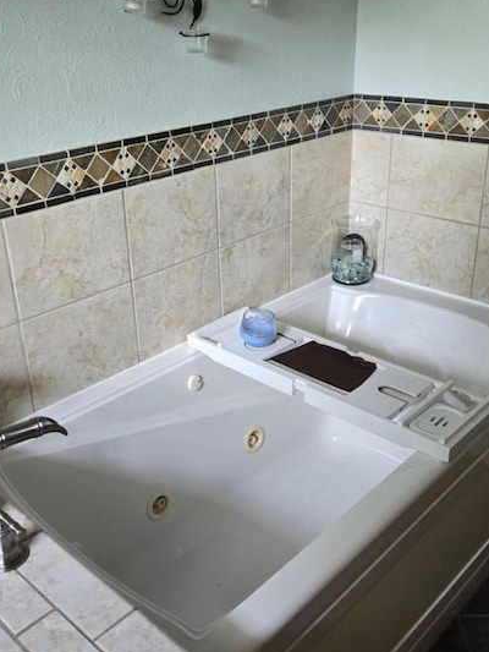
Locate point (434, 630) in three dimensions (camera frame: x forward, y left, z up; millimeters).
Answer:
(1763, -474, -758)

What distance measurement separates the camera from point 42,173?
1.51 meters

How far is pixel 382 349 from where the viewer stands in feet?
7.57

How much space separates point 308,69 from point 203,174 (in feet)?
1.74

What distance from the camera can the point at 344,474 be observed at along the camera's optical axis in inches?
75.9

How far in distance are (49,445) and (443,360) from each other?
1.23 m

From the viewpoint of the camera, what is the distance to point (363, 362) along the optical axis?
1919 millimetres

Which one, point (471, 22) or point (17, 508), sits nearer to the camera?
point (17, 508)

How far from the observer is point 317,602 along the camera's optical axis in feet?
3.95

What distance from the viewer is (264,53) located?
1930 millimetres

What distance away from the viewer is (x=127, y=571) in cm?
173

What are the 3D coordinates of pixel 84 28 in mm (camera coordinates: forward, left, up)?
(1496, 349, 650)

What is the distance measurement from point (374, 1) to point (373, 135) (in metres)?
0.41

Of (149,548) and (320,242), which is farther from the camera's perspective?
(320,242)

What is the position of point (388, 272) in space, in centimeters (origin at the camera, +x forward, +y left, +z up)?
(243, -50, 19)

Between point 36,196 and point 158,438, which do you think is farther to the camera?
point 158,438

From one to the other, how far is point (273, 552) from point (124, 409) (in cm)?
54

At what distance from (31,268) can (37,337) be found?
0.17m

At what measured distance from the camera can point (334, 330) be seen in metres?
2.36

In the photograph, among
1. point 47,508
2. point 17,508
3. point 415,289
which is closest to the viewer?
point 17,508

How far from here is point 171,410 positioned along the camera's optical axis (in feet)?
6.06

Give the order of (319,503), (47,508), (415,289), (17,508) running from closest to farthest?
(17,508)
(47,508)
(319,503)
(415,289)

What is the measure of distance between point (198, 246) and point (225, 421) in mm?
488
